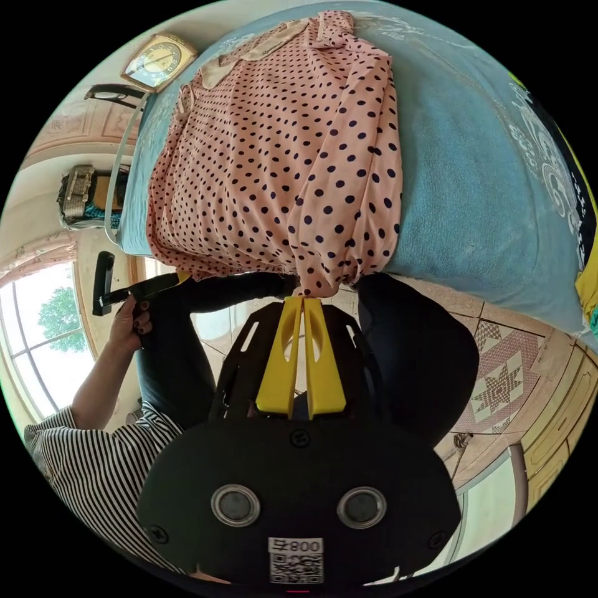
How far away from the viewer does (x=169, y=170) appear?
0.654 feet

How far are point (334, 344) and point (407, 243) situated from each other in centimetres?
8.2

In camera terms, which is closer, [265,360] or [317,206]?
[265,360]

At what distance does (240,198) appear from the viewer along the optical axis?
5.11 inches

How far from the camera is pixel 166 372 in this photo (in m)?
0.25

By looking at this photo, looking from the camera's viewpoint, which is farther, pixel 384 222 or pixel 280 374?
pixel 384 222

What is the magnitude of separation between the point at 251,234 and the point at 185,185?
14.1 centimetres

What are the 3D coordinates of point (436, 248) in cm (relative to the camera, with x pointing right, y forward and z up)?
(8.8, 8.9, 3.6)

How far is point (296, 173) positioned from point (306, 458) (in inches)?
6.37

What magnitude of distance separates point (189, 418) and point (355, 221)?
372 millimetres

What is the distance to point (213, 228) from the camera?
16.6cm

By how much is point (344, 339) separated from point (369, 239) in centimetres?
6.6

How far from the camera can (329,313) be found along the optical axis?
10.2 centimetres

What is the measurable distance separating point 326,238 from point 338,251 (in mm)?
12

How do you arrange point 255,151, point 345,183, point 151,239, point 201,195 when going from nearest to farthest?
point 345,183, point 255,151, point 201,195, point 151,239

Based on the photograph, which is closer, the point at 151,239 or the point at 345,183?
the point at 345,183

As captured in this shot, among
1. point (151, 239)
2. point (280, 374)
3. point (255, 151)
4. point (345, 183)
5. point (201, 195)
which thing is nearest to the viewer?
point (280, 374)

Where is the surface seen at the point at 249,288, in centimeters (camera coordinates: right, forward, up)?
(-16.6, 53.8, 4.9)

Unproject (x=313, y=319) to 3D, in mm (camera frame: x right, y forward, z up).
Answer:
(7, 104, -10)

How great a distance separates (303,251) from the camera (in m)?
0.12

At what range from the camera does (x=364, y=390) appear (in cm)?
6.4

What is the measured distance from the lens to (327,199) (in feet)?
0.32

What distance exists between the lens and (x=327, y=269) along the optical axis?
12.1 cm
